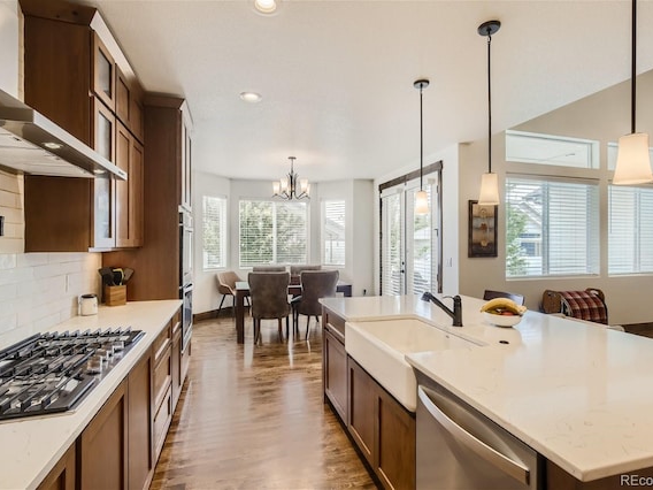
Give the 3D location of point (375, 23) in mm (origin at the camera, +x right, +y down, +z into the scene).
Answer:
(278, -1259, 1867)

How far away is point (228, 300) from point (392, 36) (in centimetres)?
576

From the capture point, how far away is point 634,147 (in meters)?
1.46

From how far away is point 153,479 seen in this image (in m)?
1.93

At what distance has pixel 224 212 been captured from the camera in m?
6.62

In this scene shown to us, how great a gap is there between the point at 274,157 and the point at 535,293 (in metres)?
4.26

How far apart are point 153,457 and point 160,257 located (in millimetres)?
1452

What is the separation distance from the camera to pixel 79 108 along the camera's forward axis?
1.66 m

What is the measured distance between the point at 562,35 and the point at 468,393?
7.23 feet

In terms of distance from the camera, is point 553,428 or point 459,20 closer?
point 553,428

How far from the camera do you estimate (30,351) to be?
145 centimetres

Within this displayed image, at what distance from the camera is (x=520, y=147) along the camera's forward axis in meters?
4.67

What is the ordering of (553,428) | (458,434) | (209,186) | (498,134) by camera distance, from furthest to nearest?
1. (209,186)
2. (498,134)
3. (458,434)
4. (553,428)

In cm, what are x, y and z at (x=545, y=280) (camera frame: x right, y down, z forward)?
(312, 50, 467)

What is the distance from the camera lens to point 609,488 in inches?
29.6

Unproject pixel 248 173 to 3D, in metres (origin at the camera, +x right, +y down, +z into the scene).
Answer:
(-1.46, -1.35, 6.18)

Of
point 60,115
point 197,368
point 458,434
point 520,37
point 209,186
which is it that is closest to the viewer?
point 458,434

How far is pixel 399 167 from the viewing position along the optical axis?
5714mm

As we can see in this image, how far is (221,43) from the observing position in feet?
6.72

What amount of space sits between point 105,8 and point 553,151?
18.2 ft

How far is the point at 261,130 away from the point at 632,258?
600cm

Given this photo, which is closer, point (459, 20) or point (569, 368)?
point (569, 368)

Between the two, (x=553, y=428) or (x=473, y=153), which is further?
(x=473, y=153)
